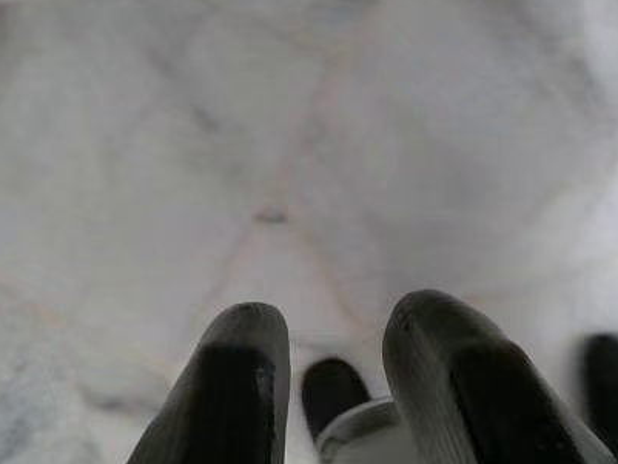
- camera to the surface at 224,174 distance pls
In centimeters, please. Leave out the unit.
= 68.5
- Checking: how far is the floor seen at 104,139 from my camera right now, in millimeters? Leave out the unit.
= 698
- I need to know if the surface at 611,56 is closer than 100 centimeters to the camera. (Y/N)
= Y.
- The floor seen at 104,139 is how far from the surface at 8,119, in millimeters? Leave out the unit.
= 125
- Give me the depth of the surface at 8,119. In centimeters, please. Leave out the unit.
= 72.3
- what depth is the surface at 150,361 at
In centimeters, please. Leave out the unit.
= 65.7
